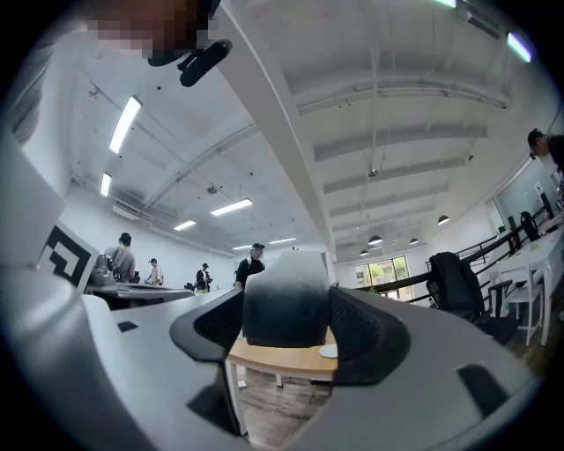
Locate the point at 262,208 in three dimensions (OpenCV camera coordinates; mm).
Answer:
(-856, -601, 4934)

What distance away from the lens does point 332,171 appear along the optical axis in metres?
3.459

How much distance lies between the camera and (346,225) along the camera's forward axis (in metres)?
6.201

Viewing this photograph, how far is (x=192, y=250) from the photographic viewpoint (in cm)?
572.8

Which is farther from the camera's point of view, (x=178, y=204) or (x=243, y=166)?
(x=178, y=204)

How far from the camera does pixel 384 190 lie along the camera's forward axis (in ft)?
13.534

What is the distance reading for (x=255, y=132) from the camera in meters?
2.062

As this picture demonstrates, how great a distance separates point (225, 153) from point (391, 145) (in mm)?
4027

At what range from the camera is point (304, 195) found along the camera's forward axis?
1.626m

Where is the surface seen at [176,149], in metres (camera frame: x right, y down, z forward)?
(-2.263, -1.570, 2.115)

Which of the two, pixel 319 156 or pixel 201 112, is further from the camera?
pixel 319 156

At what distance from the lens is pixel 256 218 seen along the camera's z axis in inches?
219.58

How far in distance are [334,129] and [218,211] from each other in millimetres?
3217

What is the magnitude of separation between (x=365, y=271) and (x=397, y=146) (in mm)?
6123

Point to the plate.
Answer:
(328, 351)

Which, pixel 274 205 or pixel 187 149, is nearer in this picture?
pixel 187 149

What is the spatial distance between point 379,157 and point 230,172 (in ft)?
12.619

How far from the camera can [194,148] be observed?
2.202m
